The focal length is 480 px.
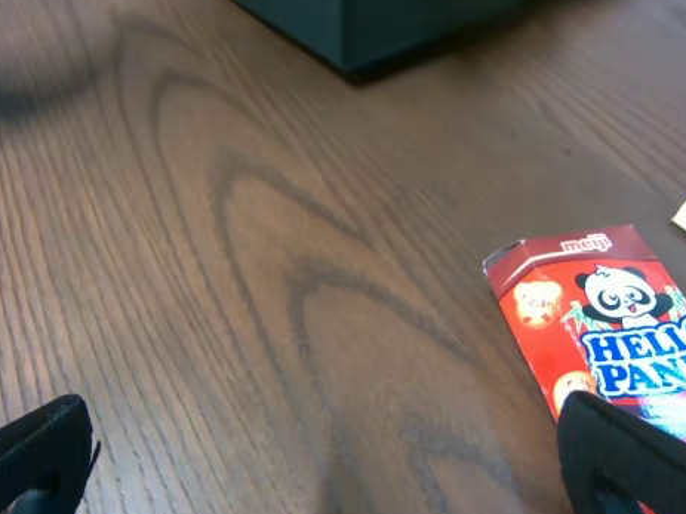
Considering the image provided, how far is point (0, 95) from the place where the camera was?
0.326 m

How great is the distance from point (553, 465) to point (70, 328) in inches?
8.94

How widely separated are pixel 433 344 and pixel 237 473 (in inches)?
4.20

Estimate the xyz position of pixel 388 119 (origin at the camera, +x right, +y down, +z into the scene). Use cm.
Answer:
(3.2, -9.7, 34.0)

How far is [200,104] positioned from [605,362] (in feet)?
0.954

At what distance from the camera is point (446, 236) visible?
279mm

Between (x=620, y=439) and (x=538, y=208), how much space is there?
0.239 metres

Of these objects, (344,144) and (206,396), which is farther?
(344,144)

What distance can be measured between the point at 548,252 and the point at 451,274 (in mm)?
55

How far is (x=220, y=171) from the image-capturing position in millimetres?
297

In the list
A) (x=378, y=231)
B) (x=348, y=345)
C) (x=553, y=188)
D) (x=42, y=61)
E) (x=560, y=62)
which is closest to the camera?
(x=348, y=345)

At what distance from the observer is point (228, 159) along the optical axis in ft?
0.994

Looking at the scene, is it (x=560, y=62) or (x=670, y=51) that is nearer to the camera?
(x=560, y=62)

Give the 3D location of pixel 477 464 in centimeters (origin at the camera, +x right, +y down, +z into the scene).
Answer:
(5.6, 8.7, 20.4)

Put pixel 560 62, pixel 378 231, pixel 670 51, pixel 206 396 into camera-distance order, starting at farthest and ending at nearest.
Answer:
pixel 670 51 → pixel 560 62 → pixel 378 231 → pixel 206 396

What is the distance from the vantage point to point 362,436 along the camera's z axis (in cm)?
20.6

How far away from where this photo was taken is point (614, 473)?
7.9cm

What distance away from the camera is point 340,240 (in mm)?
270

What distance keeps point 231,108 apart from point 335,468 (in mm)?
248

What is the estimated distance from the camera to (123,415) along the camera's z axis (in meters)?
0.202

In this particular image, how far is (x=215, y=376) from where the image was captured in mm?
217

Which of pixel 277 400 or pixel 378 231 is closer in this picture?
pixel 277 400

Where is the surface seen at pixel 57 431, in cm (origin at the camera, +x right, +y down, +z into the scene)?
(-5.1, 3.1, 8.2)
